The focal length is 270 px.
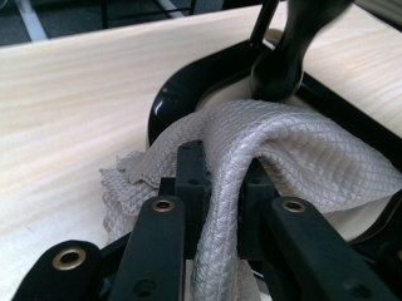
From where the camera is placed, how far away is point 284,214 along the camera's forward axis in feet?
0.233

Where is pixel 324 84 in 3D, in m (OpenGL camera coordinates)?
(0.151, 0.081, -0.341)

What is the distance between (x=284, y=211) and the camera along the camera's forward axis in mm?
73

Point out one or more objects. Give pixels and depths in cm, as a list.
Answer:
- cloth (274, 147): 10.8 cm

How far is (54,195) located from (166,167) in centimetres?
10.1

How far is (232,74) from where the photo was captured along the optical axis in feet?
0.990

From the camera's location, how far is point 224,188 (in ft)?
0.275

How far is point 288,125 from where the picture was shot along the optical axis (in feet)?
0.340

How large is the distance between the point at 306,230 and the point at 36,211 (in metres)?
0.181

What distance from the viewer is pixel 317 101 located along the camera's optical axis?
0.304 metres

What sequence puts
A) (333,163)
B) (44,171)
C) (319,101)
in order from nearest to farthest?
(333,163)
(44,171)
(319,101)

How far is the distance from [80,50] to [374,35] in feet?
1.485

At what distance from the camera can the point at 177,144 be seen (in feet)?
0.462

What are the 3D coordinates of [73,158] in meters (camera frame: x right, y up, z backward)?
(-0.101, -0.006, -0.210)

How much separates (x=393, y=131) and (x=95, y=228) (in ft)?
1.062

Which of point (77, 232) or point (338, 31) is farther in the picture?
point (338, 31)

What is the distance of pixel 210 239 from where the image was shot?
0.078m

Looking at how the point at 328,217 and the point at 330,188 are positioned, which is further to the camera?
the point at 328,217
